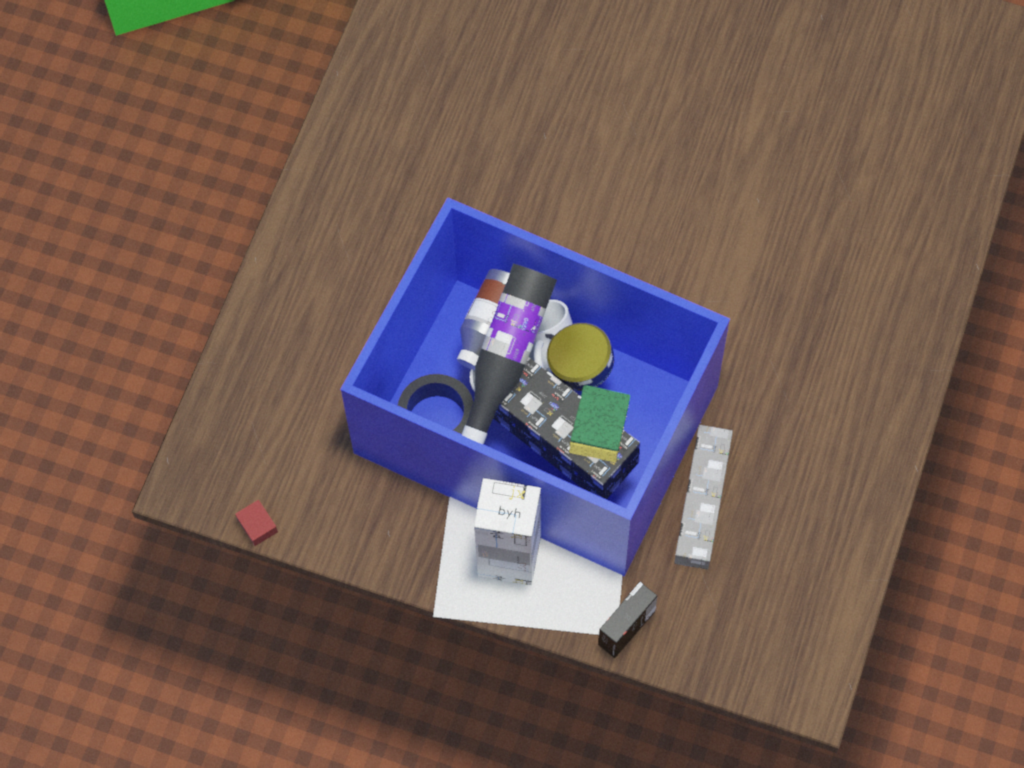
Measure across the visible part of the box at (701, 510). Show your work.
Real size ≈ 19.1 cm
Edge pixels: (691, 566), (716, 428)
Apparent size = √((716 - 691)² + (566 - 428)²) = 140 px
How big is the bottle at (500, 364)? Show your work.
Real size ≈ 22.6 cm
Edge pixels: (472, 439), (535, 271)
Apparent size = √((535 - 472)² + (439 - 271)²) = 179 px
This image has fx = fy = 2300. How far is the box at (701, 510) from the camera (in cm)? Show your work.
Distance from the camera = focal length × real size / apparent size = 2300 × 19.1 / 140 = 313.8 cm
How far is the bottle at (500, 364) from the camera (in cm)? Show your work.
Distance from the camera = focal length × real size / apparent size = 2300 × 22.6 / 179 = 290.4 cm
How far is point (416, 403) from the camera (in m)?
3.099
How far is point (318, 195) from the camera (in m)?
3.235
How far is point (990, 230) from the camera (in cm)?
320.1
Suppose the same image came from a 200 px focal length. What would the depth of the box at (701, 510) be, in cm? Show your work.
Distance from the camera = focal length × real size / apparent size = 200 × 19.1 / 140 = 27.3 cm
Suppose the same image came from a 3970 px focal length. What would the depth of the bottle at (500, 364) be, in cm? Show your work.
Distance from the camera = focal length × real size / apparent size = 3970 × 22.6 / 179 = 501.2 cm
